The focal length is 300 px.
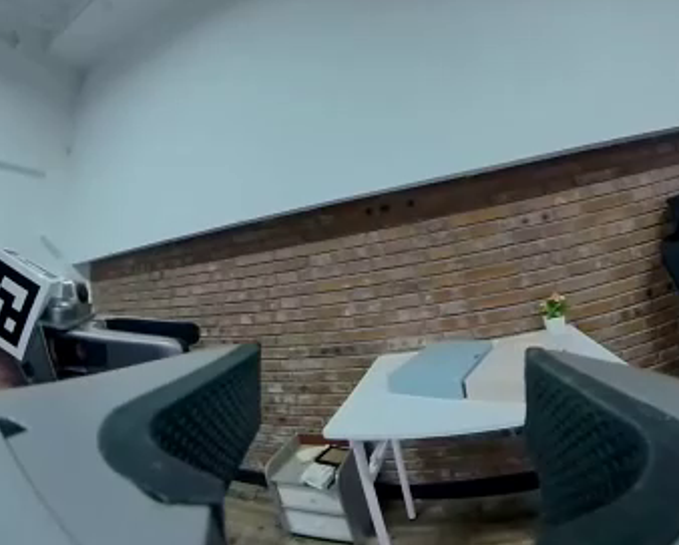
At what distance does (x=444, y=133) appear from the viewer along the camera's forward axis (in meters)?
1.020

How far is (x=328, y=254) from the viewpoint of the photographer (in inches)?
54.49

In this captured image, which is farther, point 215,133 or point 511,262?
point 215,133

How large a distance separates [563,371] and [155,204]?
194.5 centimetres

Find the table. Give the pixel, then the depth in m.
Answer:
(392,423), 0.742 m

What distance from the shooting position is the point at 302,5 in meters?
1.209

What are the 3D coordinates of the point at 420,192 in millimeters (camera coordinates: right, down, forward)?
(339, -333, 1207)

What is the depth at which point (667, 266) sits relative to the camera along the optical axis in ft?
2.440

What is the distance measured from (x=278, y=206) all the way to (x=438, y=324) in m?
0.846

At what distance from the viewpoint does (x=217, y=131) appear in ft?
4.657

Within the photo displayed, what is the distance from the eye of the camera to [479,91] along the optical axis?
953 mm

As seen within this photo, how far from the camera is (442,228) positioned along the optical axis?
1.187m

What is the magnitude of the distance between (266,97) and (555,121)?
1.291 m

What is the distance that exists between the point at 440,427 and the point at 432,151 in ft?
2.982

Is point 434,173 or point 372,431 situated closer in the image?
point 372,431

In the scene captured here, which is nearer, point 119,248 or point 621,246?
point 621,246

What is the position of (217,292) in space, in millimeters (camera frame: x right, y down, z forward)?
(-653, 120, 1641)

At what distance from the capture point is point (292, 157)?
126.6 centimetres
